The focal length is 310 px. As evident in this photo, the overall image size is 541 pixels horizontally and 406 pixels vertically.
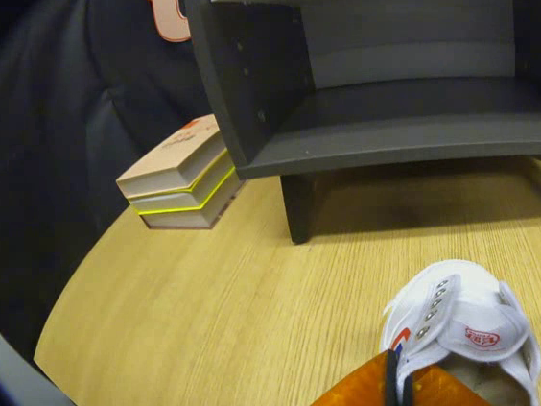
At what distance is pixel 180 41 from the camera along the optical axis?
0.73 meters

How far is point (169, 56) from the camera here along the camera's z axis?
2.505 ft

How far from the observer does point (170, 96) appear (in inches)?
33.43

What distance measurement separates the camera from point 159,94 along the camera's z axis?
2.810 ft
